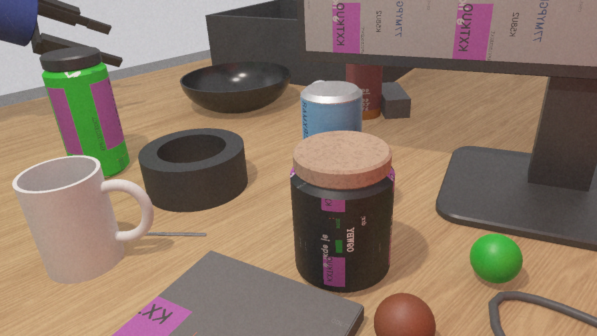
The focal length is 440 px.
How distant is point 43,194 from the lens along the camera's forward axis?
33.1 centimetres

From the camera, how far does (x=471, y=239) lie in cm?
39.9

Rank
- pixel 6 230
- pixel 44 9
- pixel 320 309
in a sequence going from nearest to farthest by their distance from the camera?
pixel 320 309 → pixel 6 230 → pixel 44 9

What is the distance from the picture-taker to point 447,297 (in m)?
0.336

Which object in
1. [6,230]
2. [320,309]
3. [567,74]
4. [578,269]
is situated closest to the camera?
[320,309]

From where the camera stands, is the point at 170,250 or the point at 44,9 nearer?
the point at 170,250

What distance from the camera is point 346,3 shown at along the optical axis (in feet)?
1.480

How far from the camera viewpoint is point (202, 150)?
0.534m

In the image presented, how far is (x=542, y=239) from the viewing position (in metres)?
0.389

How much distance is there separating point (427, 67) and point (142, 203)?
0.991ft

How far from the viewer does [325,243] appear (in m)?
0.321

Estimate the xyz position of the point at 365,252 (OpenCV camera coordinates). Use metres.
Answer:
(0.049, 0.062, 0.323)

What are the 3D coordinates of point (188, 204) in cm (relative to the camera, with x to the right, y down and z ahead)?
(-11.4, 3.8, 45.7)

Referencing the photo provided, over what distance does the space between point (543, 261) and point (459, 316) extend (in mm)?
105

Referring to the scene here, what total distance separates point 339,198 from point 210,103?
0.422 m

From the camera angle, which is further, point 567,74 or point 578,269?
point 567,74

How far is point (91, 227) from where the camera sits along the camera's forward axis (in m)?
0.360

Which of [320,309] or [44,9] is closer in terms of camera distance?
[320,309]

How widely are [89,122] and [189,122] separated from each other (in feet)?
0.687

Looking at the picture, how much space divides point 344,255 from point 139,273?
18.2 centimetres

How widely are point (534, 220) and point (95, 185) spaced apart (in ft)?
1.259

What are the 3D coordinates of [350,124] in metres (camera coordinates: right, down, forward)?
(0.043, -0.036, 0.367)

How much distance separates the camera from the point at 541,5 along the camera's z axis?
1.251 ft
